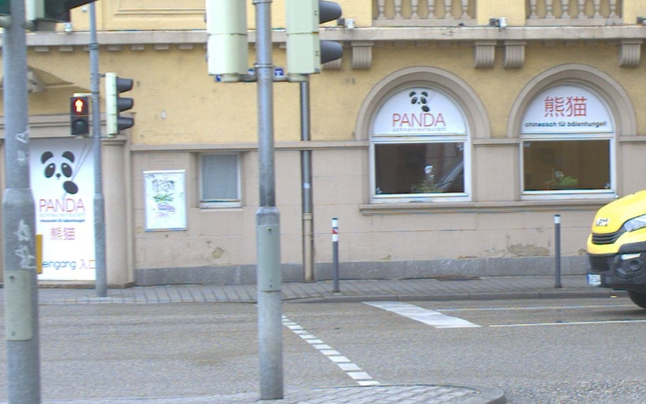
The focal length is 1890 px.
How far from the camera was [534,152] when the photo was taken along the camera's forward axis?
29.0 meters

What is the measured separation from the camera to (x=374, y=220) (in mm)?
28592

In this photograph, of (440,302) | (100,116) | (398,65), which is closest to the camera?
(440,302)

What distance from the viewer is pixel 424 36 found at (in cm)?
2824

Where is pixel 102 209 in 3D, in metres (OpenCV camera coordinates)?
(-3.35, 0.12, 28.84)

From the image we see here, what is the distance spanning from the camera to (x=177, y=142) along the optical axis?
28.2 meters

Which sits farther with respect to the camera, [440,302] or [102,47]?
[102,47]

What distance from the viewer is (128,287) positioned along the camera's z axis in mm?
27755

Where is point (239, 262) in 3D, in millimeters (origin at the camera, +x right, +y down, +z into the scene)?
(-1245, 900, 28356)

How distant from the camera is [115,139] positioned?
26.7 meters

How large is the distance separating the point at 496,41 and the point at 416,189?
24.8 ft

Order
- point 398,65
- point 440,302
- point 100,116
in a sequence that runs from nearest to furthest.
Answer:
point 440,302 → point 100,116 → point 398,65

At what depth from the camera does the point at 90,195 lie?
28.9 m

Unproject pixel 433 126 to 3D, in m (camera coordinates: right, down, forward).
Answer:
(1.70, -1.14, 28.98)

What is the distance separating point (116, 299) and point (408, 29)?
6.06 meters

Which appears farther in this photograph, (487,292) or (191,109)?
(191,109)

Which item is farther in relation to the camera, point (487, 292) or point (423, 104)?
point (423, 104)

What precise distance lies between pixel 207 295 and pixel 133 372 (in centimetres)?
1107

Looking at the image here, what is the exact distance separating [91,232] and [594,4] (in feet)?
27.6

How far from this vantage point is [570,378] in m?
14.4

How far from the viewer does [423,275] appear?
2869 centimetres

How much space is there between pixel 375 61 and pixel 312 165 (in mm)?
1810

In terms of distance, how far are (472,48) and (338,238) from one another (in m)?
3.51
